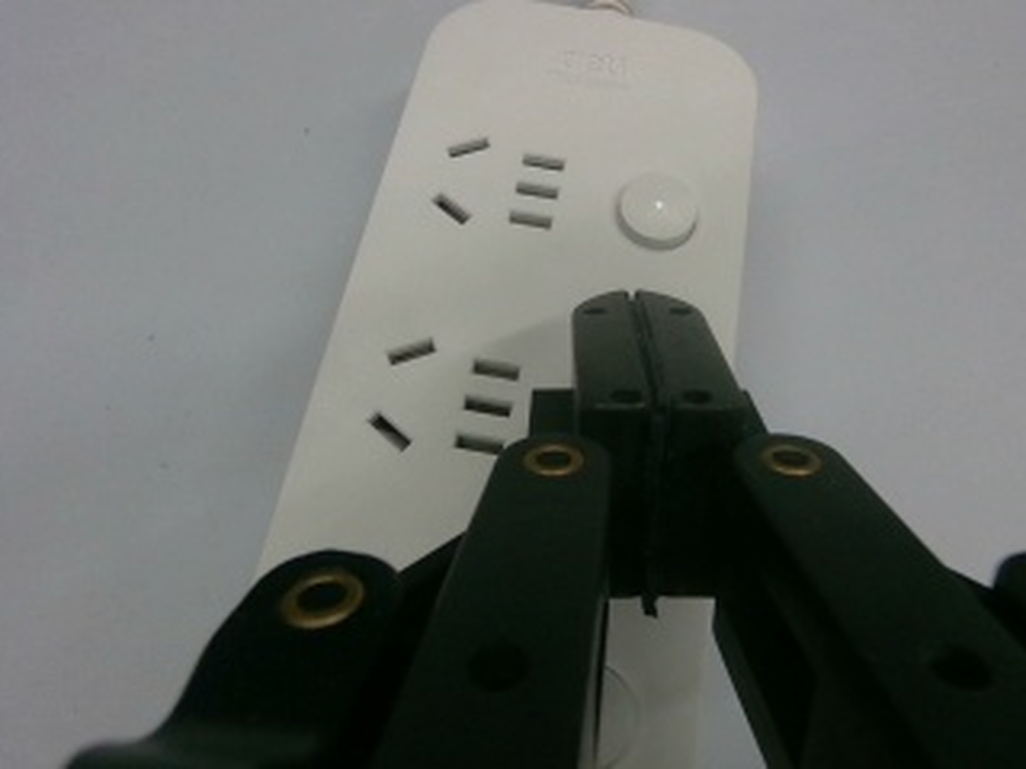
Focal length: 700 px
the round button at x=658, y=203 breadth - 1.4 centimetres
real distance the round button at x=658, y=203 to the white power strip at x=562, y=193 - 1.8 centimetres
